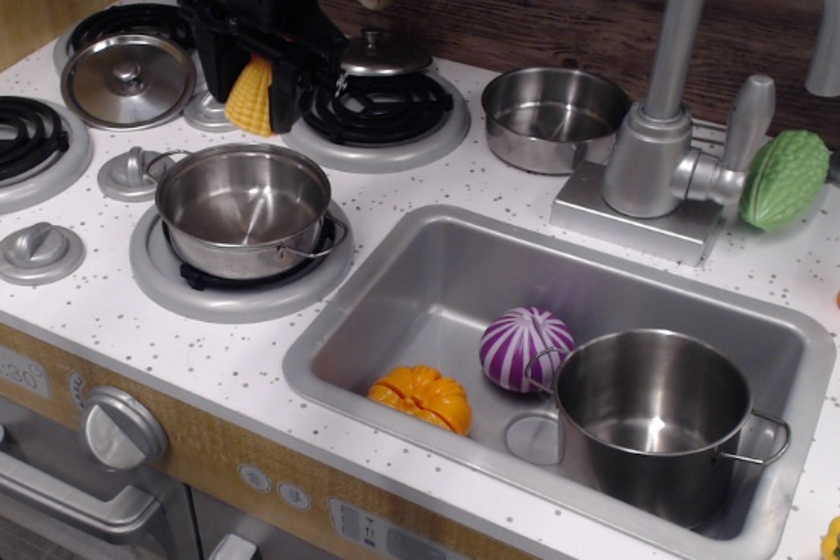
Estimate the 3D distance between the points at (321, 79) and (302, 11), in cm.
3.4
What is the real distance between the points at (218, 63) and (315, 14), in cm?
6.4
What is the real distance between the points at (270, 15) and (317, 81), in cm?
4.0
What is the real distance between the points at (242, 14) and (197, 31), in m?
0.036
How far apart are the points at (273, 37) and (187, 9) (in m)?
0.050
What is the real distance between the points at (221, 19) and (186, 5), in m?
0.021
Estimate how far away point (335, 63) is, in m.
0.461
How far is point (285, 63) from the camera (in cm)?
46.5
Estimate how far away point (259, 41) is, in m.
0.477
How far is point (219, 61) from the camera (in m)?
0.497
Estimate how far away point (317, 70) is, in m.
0.469
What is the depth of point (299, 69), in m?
0.464
